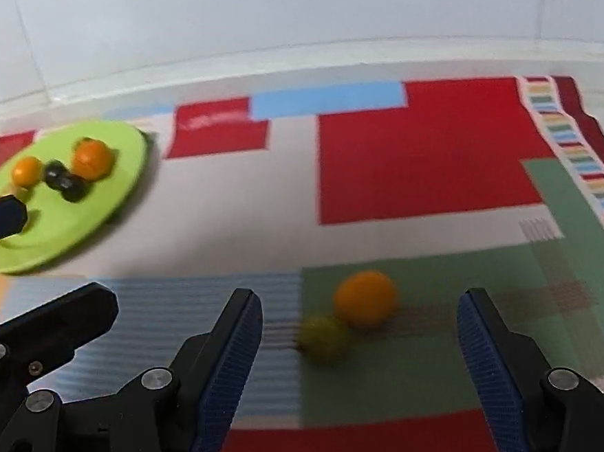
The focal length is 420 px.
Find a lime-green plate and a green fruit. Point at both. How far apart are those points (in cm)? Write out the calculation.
Lime-green plate: pixel (60, 226), depth ≈ 29.7 cm
Green fruit: pixel (324, 338), depth ≈ 20.6 cm
Gap in the image plane ≈ 24.2 cm
Depth gap = 29.7 − 20.6 = 9.1 cm
Total distance = √(gap in the image plane² + depth gap²) = √(24.2² + 9.1²) = 25.9 cm
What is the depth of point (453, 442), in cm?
17.7
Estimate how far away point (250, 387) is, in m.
0.204
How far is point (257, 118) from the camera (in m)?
0.407
